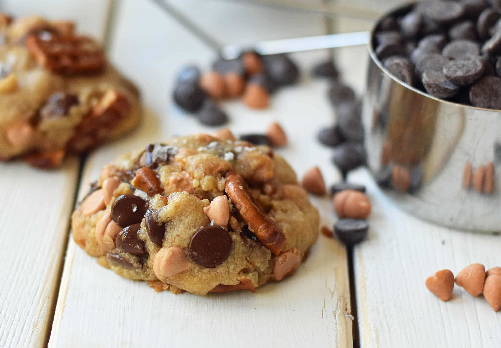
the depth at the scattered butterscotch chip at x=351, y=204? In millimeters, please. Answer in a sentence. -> Measured from the camera, the scattered butterscotch chip at x=351, y=204 is 223 millimeters away.
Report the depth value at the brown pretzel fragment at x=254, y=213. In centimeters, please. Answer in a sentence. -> The depth of the brown pretzel fragment at x=254, y=213 is 19.4 centimeters.
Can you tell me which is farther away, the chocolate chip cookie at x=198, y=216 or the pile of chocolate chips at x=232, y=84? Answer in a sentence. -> Looking at the chocolate chip cookie at x=198, y=216 and the pile of chocolate chips at x=232, y=84, the one further back is the pile of chocolate chips.
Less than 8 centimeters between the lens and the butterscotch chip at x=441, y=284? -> no
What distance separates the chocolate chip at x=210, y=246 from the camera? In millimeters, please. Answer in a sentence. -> The distance between the lens and the chocolate chip at x=210, y=246 is 189 millimeters.
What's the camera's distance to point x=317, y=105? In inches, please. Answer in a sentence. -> From the lens, point x=317, y=105 is about 11.2 inches away.
